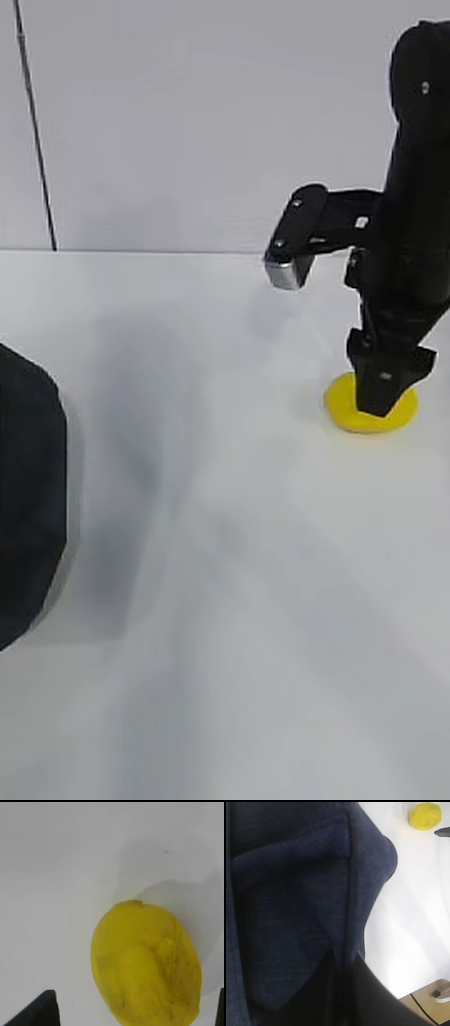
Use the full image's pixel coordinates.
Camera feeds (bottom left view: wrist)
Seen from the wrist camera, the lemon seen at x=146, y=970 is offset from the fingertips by 0.5 cm to the right.
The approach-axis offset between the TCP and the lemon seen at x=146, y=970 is 2.7 cm.
